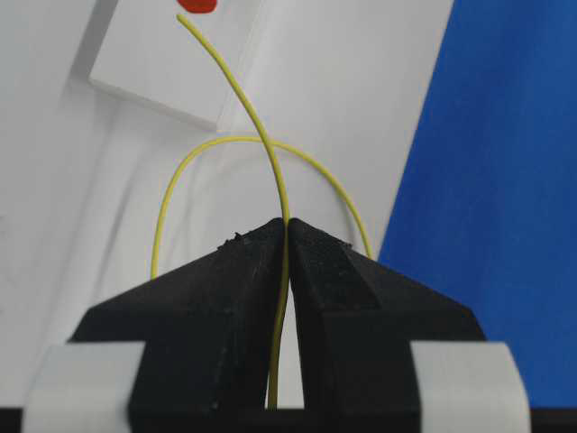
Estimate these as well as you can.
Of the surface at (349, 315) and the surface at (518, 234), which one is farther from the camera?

surface at (518, 234)

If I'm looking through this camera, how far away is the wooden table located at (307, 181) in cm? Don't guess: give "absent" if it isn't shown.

absent

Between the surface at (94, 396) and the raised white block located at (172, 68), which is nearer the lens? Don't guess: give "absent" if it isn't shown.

surface at (94, 396)

